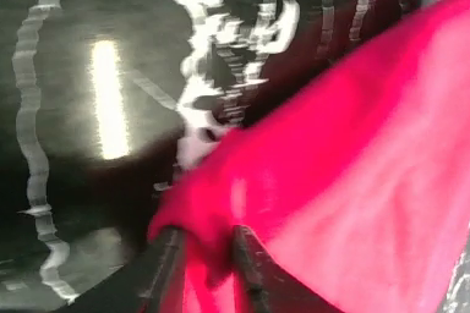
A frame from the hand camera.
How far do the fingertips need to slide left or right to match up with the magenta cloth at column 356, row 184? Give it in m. 0.057 right
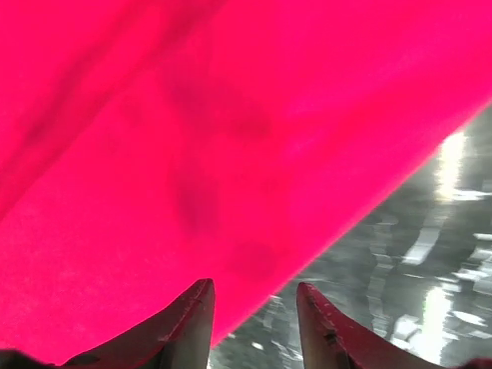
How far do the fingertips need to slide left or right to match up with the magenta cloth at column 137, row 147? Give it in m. 0.046 left
